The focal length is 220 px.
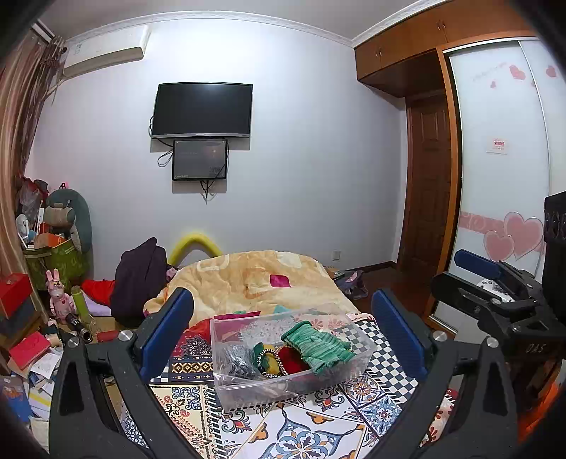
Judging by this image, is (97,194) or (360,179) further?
(360,179)

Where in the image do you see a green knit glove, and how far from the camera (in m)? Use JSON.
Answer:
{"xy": [317, 347], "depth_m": 0.280}

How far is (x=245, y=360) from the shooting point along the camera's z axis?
0.270 metres

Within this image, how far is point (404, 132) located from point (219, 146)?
6.568 feet

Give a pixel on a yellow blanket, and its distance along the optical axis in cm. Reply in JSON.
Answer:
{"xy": [254, 282], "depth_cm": 84.9}

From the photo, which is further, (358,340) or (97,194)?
(97,194)

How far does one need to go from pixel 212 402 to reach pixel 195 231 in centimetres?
143.5

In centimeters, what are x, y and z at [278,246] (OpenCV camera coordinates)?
(-3.8, 15.6, 182.3)

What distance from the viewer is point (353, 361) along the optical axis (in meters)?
0.280

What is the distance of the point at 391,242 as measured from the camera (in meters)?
2.321

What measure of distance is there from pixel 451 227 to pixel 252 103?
167.8cm

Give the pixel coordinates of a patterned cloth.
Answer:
[301,430]

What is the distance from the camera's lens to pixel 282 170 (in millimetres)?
1686

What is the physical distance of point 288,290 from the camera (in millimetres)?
809

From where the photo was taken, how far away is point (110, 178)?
121.3 cm

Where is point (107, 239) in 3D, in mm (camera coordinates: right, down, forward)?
(-1376, 90, 1283)

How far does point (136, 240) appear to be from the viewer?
4.544ft

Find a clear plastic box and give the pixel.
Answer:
(360, 357)

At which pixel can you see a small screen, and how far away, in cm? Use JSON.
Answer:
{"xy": [199, 160], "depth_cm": 138.3}

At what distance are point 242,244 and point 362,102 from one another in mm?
1779

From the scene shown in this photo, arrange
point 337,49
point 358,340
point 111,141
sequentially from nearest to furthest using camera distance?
point 358,340, point 111,141, point 337,49

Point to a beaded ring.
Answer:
(269, 358)

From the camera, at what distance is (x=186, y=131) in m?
1.304
